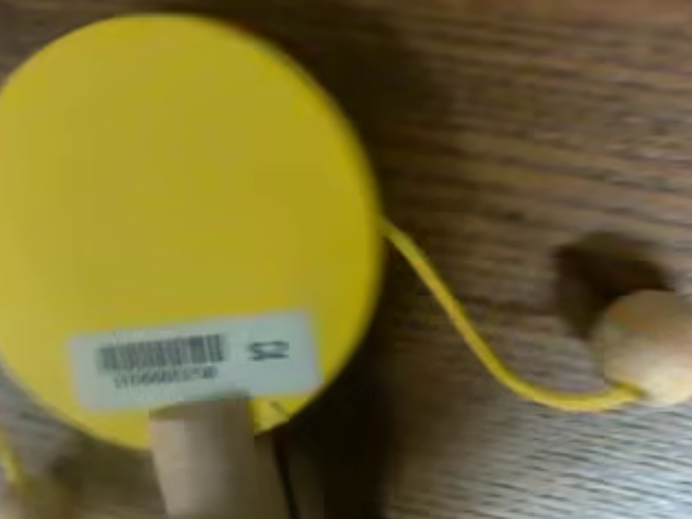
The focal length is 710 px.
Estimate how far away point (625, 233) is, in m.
0.08
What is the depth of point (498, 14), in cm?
7.8
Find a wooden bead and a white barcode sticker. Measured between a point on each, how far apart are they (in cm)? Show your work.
Wooden bead: pixel (655, 344), depth ≈ 7.8 cm
White barcode sticker: pixel (145, 368), depth ≈ 8.2 cm
Difference across the image ≈ 5.7 cm
Depth difference = 8.2 - 7.8 = 0.4 cm
Total distance = sqrt(difference across the image^2 + depth difference^2) = sqrt(5.7^2 + 0.4^2) = 5.7 cm
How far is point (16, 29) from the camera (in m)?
0.09
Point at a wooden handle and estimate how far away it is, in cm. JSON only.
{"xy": [217, 469], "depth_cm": 8.3}
